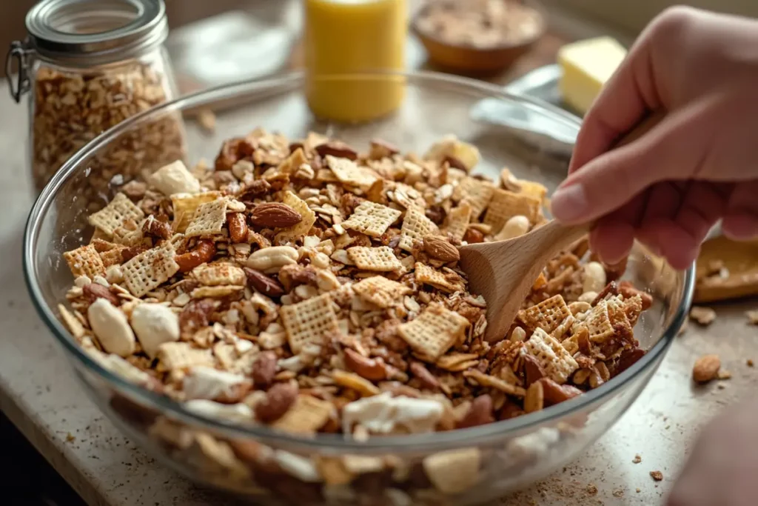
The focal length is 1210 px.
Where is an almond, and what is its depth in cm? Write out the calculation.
Pixel: (274, 215)
Opposite edges: (250, 214), (302, 217)
Size in the image = sqrt((302 - 250)^2 + (217 - 214)^2) = 52 px
Physical size: about 2.2 cm
Distance from the camera = focal length * physical size / size in the image = 1210 * 2.2 / 52 = 51.2 cm
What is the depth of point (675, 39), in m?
0.451
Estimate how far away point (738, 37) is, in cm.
43.2
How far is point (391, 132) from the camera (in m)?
0.686
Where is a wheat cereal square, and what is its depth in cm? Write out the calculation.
Pixel: (434, 330)
Opposite edges: (404, 340), (468, 321)
Size in the image = sqrt((468 - 404)^2 + (340 - 321)^2) = 67 px
Physical size: about 2.6 cm
Distance from the camera = focal length * physical size / size in the image = 1210 * 2.6 / 67 = 47.0 cm
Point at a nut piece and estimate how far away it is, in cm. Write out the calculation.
Pixel: (112, 327)
Opposite edges: (93, 302), (129, 355)
Size in the image = sqrt((129 - 93)^2 + (355 - 302)^2) = 64 px
Physical size: about 2.5 cm
Distance from the camera = focal length * physical size / size in the image = 1210 * 2.5 / 64 = 47.3 cm
